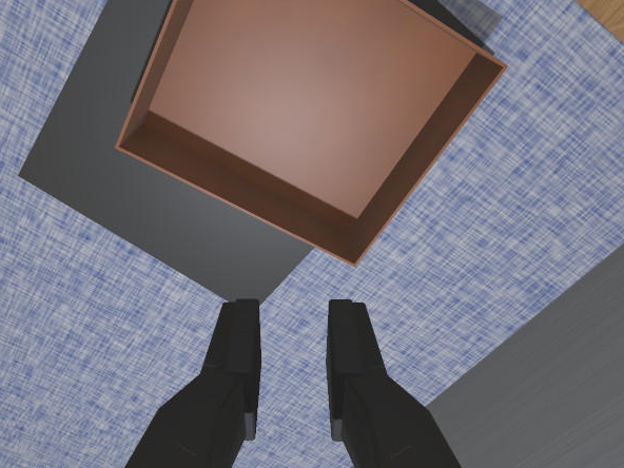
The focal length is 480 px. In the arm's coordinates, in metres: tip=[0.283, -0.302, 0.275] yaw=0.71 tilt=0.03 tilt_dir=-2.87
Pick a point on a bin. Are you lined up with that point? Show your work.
Bin: pixel (304, 97)
Where the gripper would land: (303, 90)
Offset right in the image ≈ 0.000 m
Offset up in the image ≈ -0.006 m
Image right, in the arm's axes = (cos(yaw), sin(yaw)) = (cos(0.71), sin(0.71)) = (0.758, 0.652)
Image up, in the arm's axes = (-sin(yaw), cos(yaw)) = (-0.652, 0.758)
Move = offset right × image right + offset up × image up = 0.000 × (0.758, 0.652) + (-0.006) × (-0.652, 0.758) = (0.004, -0.005) m
Goal = tip + move = (0.283, -0.302) + (0.004, -0.005) = (0.287, -0.307) m
Distance to move = √(0.004² + (-0.005)²) = 0.006 m
Lined up (within 0.02 m)? 0.006 < 0.02, so yes
